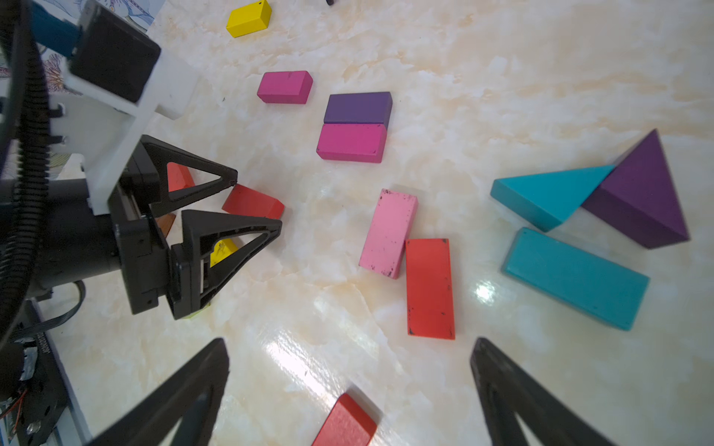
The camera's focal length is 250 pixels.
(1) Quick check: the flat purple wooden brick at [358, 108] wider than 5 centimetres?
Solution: No.
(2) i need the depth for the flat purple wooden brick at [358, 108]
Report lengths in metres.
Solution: 0.227 metres.
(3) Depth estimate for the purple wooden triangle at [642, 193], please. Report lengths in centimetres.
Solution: 13.1 centimetres.
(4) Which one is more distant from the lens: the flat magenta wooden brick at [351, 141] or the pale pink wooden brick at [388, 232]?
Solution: The flat magenta wooden brick.
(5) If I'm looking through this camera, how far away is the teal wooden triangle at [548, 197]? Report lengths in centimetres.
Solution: 14.4 centimetres.
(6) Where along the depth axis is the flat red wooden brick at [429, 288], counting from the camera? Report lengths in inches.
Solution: 6.6 inches.
